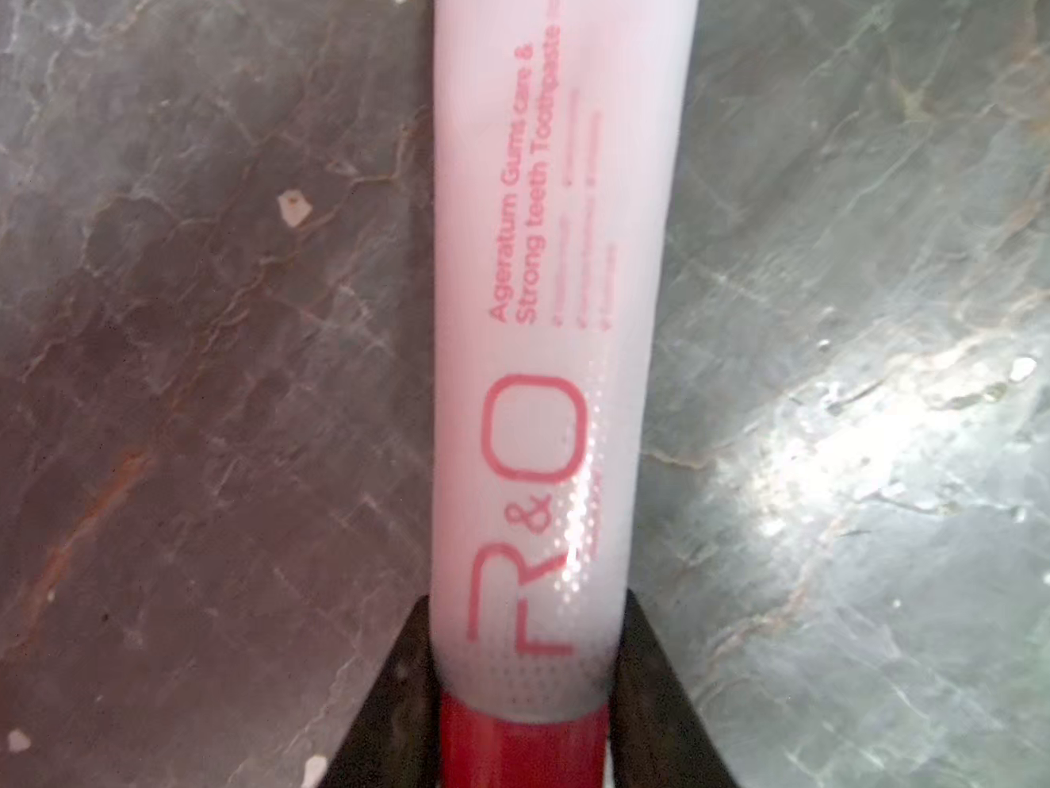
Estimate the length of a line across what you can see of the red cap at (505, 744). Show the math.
Actual size ≈ 2.4 cm
Opposite edges: (441, 744), (606, 744)
Apparent size = 606 − 441 = 165 px
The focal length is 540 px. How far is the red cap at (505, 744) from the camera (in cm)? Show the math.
Distance = focal length × actual size / apparent size = 540 × 2.4 / 165 = 7.9 cm
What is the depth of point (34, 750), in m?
0.131
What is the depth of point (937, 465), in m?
0.094
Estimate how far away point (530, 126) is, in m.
0.083
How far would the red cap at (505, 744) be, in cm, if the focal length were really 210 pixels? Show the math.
Distance = focal length × actual size / apparent size = 210 × 2.4 / 165 = 3.1 cm
